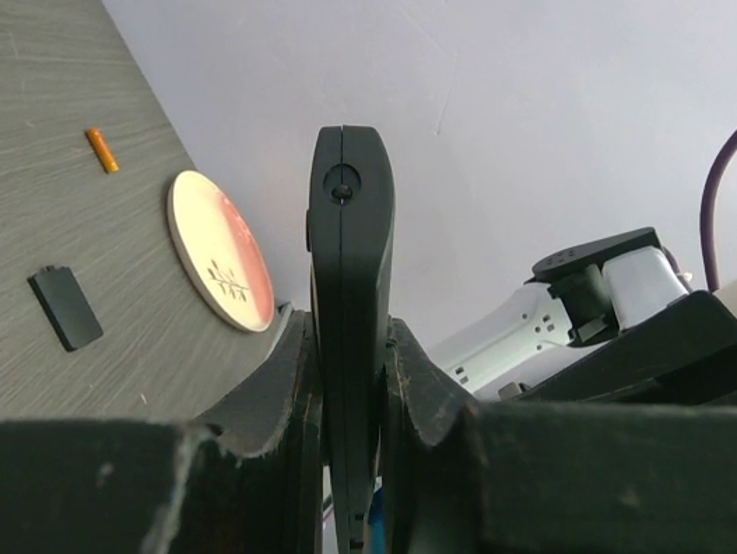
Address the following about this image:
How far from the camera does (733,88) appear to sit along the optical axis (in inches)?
28.01

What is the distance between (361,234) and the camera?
0.280 feet

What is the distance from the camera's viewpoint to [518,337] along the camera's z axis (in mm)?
527

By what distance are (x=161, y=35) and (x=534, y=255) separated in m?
0.593

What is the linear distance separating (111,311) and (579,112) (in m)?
0.623

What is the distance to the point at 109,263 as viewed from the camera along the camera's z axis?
0.447m

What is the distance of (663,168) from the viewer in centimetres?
75.2

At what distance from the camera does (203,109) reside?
72.8cm

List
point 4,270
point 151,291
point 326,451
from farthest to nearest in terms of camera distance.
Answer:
point 151,291, point 4,270, point 326,451

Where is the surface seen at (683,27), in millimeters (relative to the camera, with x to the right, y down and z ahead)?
(402, -319, 686)

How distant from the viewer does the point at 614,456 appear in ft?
0.110

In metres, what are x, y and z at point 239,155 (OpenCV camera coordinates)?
(-0.177, -0.167, 0.750)

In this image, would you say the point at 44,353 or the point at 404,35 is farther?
the point at 404,35

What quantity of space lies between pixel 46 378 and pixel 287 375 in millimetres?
304

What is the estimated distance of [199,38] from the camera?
69.8 cm

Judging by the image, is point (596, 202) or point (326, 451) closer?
point (326, 451)

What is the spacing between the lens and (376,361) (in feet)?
0.327

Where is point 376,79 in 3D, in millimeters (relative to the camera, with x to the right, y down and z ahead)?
(11, -262, 717)

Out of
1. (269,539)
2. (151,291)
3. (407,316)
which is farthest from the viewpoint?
(407,316)

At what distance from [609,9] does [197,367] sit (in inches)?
25.62

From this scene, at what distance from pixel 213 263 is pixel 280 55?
294 millimetres

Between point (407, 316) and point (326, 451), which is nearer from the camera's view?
point (326, 451)

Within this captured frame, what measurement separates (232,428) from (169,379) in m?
0.421
